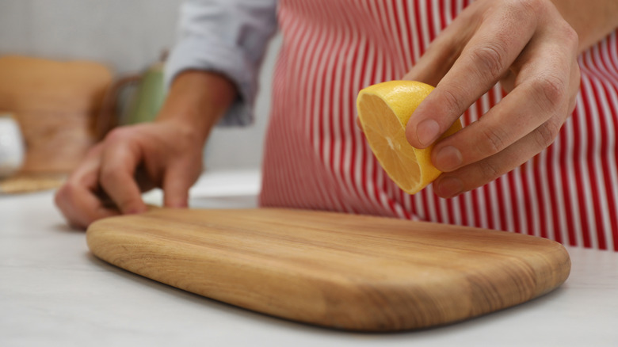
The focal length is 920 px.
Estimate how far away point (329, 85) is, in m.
0.740
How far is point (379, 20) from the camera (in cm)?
69.3
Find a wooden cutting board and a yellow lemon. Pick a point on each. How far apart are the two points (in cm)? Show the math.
Wooden cutting board: at (333, 264), depth: about 43.3 cm
Yellow lemon: at (391, 131), depth: about 52.7 cm
Difference across the image: about 7.6 cm
Depth difference = 52.7 - 43.3 = 9.4 cm
Straight-line distance = sqrt(difference across the image^2 + depth difference^2) = sqrt(7.6^2 + 9.4^2) = 12.1 cm
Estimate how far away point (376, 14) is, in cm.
69.3
